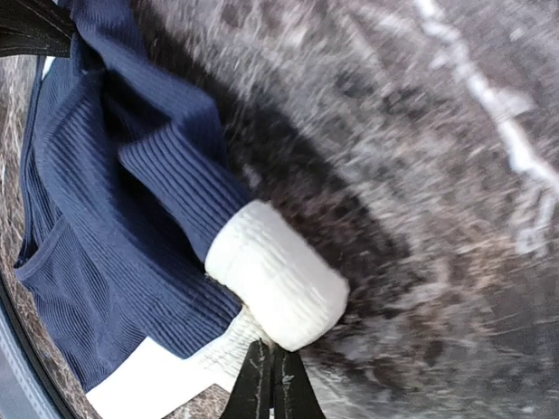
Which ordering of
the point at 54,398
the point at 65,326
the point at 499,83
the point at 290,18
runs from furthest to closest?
the point at 54,398 > the point at 65,326 > the point at 290,18 > the point at 499,83

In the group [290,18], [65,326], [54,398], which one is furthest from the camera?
[54,398]

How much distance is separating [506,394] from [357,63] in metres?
0.127

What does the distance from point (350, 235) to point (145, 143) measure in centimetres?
7.0

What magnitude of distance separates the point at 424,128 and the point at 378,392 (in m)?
0.091

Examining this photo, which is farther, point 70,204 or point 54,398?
point 54,398

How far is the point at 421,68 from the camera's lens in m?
0.083

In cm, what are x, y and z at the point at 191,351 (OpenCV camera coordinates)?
(-2.9, 4.6, 9.1)

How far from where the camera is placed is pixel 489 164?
0.078 m

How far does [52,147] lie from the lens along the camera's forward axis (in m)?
0.089

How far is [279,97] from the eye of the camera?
100 mm

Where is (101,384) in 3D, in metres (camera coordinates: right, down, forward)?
(-0.105, 0.104, 0.143)

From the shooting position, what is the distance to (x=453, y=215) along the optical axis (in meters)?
0.084

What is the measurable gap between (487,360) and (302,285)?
0.072 meters

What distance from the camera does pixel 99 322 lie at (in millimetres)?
139

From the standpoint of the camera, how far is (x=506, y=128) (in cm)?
7.5

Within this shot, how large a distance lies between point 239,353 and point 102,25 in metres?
0.151

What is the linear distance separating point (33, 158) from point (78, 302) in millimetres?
102

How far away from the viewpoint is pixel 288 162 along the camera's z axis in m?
0.101

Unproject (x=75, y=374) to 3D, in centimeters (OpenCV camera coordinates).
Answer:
(-13.0, 10.6, 14.9)

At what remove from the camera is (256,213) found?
0.272 ft

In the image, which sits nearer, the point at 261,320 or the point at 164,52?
the point at 261,320

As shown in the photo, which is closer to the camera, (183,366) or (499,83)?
(499,83)
